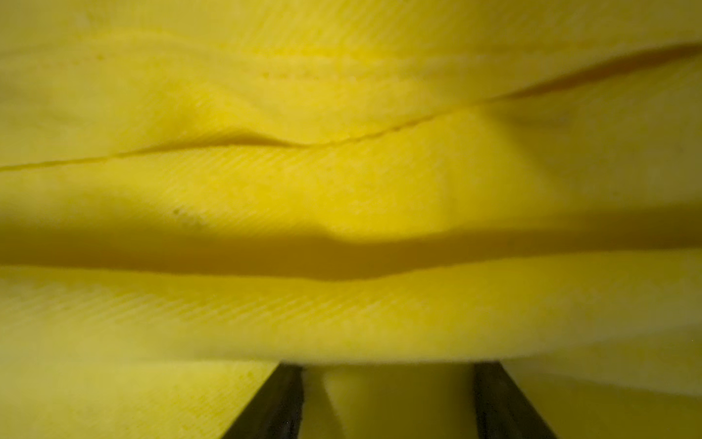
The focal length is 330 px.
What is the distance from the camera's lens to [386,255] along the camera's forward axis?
8.4 cm

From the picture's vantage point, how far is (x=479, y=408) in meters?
0.090

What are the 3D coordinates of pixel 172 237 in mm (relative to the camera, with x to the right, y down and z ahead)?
(-46, 4, 91)

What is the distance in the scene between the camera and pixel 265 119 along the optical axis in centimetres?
7.5

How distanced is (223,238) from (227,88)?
0.117 ft

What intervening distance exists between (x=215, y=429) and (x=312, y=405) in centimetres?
3.1

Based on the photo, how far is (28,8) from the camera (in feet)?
0.248

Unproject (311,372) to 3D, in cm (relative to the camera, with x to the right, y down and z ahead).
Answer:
(-1.0, 3.8, 9.4)

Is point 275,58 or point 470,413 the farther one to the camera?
point 470,413

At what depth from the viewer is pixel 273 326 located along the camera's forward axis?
80 mm

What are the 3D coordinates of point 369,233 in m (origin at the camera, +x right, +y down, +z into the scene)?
(0.005, 0.003, 0.083)

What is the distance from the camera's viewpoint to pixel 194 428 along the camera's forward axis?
10.4 cm

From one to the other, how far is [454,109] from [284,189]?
4.3cm

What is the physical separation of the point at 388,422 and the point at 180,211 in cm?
7.5

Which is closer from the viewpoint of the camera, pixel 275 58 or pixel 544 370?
pixel 275 58

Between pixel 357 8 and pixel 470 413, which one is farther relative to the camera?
pixel 470 413

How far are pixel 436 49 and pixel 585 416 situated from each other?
0.096m

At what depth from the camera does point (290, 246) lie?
8.7 centimetres

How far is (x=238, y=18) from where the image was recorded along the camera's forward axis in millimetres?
62

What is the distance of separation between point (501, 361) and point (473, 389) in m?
0.011

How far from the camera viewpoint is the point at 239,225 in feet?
0.285
